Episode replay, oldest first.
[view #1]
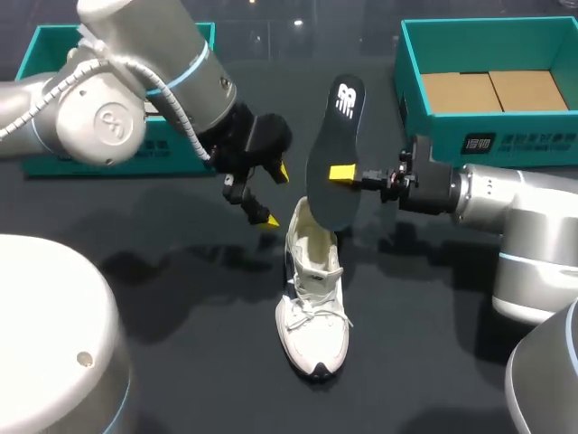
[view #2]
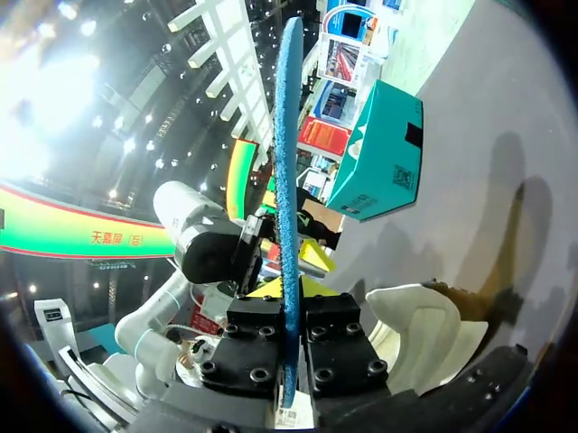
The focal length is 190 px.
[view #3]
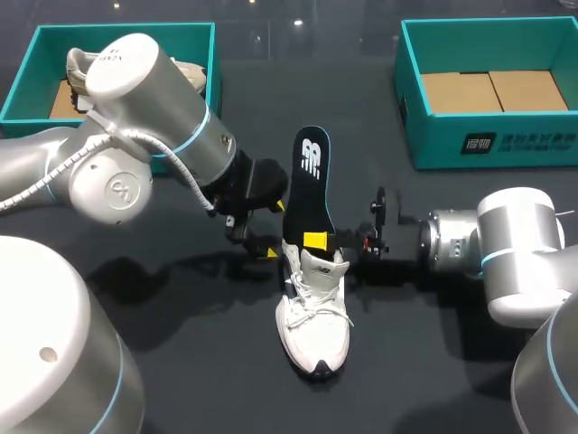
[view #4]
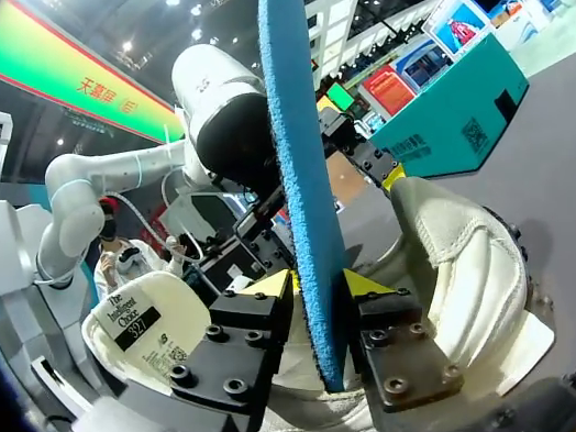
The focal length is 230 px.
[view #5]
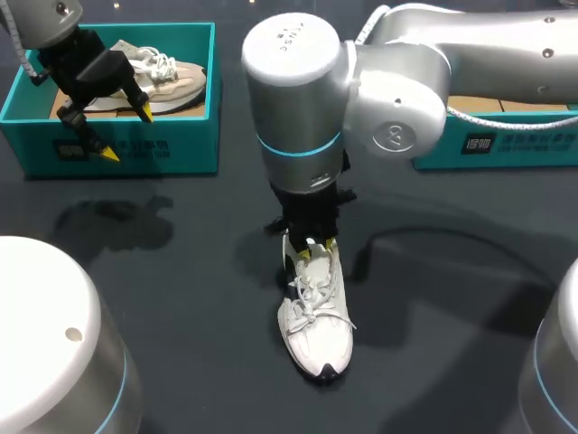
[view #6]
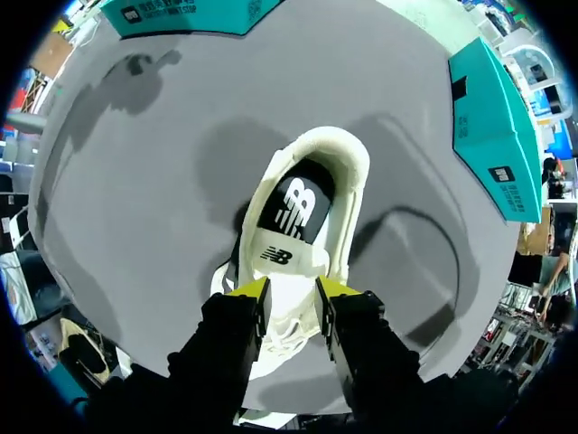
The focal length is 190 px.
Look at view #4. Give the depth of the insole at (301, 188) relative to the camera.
0.07m.
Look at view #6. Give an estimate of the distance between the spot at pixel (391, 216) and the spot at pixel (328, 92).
0.18m.
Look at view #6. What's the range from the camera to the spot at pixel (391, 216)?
0.23m.
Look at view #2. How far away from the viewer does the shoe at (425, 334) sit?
0.09m.
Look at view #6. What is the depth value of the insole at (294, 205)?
0.17m.
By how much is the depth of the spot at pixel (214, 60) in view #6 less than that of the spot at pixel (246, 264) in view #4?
2.44m.
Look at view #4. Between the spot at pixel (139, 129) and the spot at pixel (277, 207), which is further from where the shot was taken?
The spot at pixel (139, 129).
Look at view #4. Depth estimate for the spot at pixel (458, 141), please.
0.25m.
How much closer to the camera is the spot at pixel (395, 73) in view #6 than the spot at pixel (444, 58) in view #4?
4.95m.
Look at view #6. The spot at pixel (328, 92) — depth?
0.22m.
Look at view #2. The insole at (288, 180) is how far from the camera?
0.07m.
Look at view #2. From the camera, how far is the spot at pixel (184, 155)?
5.71m.
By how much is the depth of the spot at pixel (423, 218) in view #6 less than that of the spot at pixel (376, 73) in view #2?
4.48m.
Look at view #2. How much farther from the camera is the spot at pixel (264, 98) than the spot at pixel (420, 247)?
7.35m.
